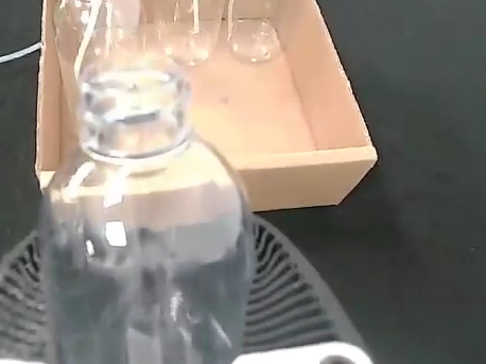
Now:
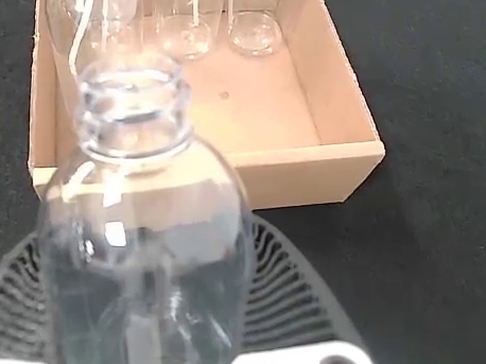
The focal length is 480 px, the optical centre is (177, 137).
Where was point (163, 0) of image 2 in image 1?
[165, 8]
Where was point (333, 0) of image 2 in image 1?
[328, 7]
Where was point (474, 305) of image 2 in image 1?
[464, 304]
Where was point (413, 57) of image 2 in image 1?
[407, 63]
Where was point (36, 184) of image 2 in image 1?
[42, 185]
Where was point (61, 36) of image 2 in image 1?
[66, 45]
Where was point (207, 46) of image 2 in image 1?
[207, 52]
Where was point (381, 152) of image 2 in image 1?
[373, 157]
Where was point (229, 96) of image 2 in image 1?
[228, 101]
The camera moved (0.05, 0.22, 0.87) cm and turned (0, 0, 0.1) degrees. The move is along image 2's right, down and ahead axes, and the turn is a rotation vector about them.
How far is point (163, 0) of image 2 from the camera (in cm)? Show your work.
Same point in image 1: (165, 8)
Lens distortion: small
Without the rotation = (165, 8) rotated by (0, 0, -0.1) degrees = (165, 8)
Disparity in y = 8 - 0 = 8 px, too small to triangulate
Depth by eye ≈ 26.9 cm
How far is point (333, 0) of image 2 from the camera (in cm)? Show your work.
Same point in image 1: (328, 7)
Lens distortion: small
Without the rotation = (328, 7) rotated by (0, 0, -0.1) degrees = (328, 7)
Disparity in y = 7 - 0 = 7 px, too small to triangulate
Depth by eye ≈ 32.1 cm
